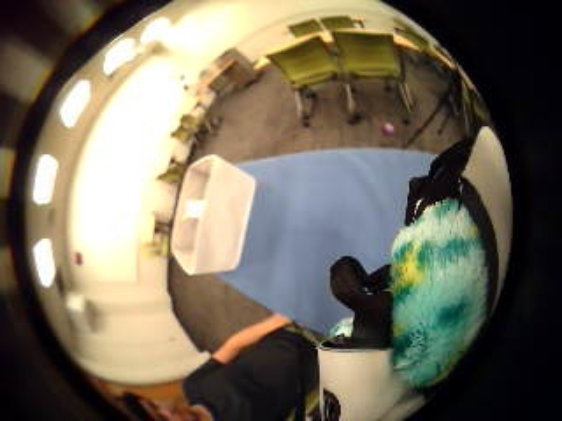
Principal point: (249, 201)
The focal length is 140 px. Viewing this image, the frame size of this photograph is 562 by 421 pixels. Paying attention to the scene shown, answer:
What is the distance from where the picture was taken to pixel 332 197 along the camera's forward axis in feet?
0.978

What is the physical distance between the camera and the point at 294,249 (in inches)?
12.81

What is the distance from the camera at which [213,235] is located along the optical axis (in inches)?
14.50

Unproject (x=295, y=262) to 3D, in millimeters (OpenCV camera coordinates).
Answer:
(116, 153, 313)

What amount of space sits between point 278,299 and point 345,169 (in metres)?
0.379

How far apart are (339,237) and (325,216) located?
60 millimetres

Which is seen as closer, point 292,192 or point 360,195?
point 360,195

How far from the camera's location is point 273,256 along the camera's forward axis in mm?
356

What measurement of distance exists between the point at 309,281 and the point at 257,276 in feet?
0.504

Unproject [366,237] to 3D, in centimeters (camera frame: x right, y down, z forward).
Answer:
(24.8, 7.8, 22.7)

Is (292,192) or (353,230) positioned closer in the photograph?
(353,230)

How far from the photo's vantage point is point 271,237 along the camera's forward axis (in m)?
0.376

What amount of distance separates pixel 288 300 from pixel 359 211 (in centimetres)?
27.7

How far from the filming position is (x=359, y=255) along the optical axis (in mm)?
226

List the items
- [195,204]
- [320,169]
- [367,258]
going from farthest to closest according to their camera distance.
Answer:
1. [195,204]
2. [320,169]
3. [367,258]

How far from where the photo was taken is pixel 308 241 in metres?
0.309

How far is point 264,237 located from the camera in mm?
389

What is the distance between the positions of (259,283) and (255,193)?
281mm

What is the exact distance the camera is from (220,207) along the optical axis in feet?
1.238

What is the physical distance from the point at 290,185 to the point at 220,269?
0.330 m

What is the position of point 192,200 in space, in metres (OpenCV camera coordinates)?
(-0.214, -0.002, 0.487)

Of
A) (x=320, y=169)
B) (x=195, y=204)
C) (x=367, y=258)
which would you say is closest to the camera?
(x=367, y=258)

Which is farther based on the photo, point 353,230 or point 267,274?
point 267,274
